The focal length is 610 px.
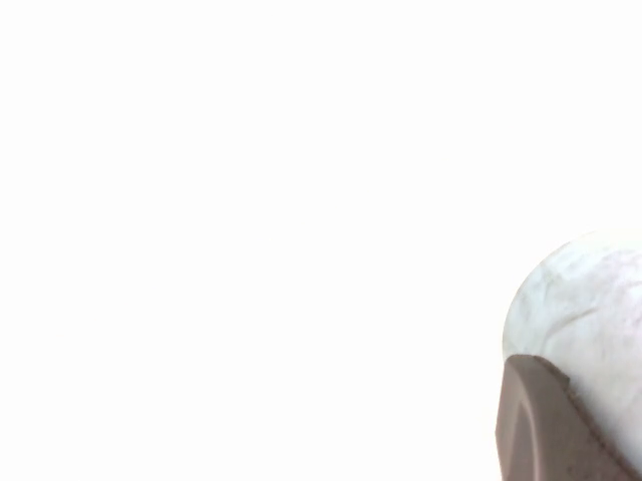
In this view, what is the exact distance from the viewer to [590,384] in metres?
0.100

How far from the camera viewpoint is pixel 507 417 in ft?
0.371

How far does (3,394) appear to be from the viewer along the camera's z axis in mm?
363

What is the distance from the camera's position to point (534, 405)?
95 mm

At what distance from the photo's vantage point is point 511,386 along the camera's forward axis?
4.35 inches

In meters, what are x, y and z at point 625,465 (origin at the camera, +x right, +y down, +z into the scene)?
(0.038, 0.028, 0.077)

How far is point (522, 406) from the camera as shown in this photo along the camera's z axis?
0.102 metres

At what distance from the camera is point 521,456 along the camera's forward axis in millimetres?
103

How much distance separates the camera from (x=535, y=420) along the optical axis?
9.2 centimetres

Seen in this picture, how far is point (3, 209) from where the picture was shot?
34.2 cm
